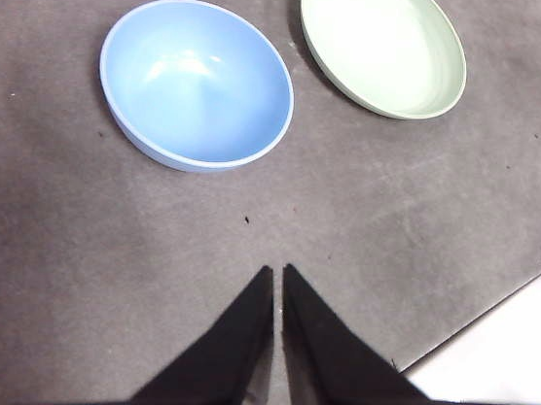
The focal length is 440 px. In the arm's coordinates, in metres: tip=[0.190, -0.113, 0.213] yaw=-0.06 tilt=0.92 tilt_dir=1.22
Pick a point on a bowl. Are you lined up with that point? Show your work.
Bowl: pixel (196, 84)
Going straight down, the gripper lands at: (174, 358)
Gap right in the picture: about -0.008 m, ignoring height (the point only appears right of the landing spot because of the viewpoint)
Gap up in the picture: about 0.203 m
Picture right, in the arm's axes = (cos(yaw), sin(yaw)) = (cos(-0.06), sin(-0.06)) = (0.998, -0.060)
Picture up, in the arm's axes = (-sin(yaw), cos(yaw)) = (0.060, 0.998)
Move = gap right * picture right + gap up * picture up = -0.008 * (0.998, -0.060) + 0.203 * (0.060, 0.998) = (0.004, 0.203) m
New position = tip + move = (0.190, -0.113) + (0.004, 0.203) = (0.194, 0.090) m
Distance to move = sqrt(0.004^2 + 0.203^2) = 0.203 m
Lined up (within 0.02 m)? 0.203 >= 0.02, so no
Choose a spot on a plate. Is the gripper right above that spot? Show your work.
Plate: pixel (383, 36)
Going straight down, the gripper lands at: (174, 358)
Gap right in the picture: about 0.192 m
Gap up in the picture: about 0.334 m
Picture right, in the arm's axes = (cos(yaw), sin(yaw)) = (cos(-0.06), sin(-0.06)) = (0.998, -0.060)
Picture up, in the arm's axes = (-sin(yaw), cos(yaw)) = (0.060, 0.998)
Move = gap right * picture right + gap up * picture up = 0.192 * (0.998, -0.060) + 0.334 * (0.060, 0.998) = (0.212, 0.322) m
New position = tip + move = (0.190, -0.113) + (0.212, 0.322) = (0.402, 0.209) m
Distance to move = sqrt(0.212^2 + 0.322^2) = 0.386 m
Lined up (within 0.02 m)? 0.386 >= 0.02, so no
